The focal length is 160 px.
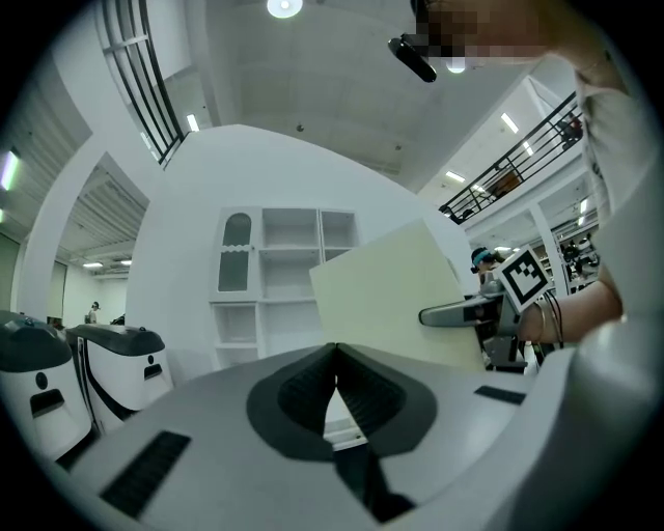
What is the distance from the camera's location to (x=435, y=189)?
17.603 feet

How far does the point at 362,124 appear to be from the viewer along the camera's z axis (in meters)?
3.455

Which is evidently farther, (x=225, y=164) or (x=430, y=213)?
(x=430, y=213)

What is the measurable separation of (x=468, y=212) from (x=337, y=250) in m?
4.992

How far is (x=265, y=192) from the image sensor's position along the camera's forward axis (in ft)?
4.244

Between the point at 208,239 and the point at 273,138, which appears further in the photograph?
the point at 273,138

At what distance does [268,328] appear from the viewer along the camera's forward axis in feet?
3.307

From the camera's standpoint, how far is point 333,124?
344.5 centimetres

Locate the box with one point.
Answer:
(399, 301)

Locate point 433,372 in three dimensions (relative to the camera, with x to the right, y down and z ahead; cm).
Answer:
(5.1, 5.5, 6.2)

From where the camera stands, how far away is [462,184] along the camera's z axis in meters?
4.991

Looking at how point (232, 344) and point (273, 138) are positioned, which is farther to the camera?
point (273, 138)

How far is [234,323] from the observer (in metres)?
0.955

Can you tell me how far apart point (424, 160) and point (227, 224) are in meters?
6.111

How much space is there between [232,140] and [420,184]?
5968 mm

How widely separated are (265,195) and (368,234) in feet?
3.331

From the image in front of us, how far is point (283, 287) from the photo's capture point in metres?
1.103

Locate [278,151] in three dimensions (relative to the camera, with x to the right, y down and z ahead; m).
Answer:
(-0.612, -1.302, 1.518)
